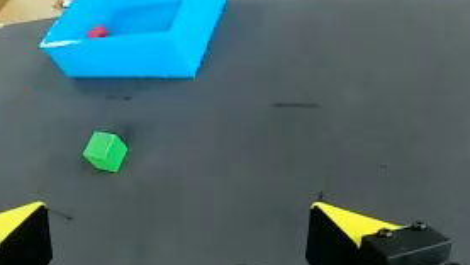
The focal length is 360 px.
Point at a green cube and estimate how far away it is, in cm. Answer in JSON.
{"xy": [107, 152], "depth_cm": 35.2}
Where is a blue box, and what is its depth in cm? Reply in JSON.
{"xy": [133, 24], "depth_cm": 54.4}
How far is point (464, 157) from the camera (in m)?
0.230
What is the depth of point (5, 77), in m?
0.604
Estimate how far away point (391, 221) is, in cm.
22.7
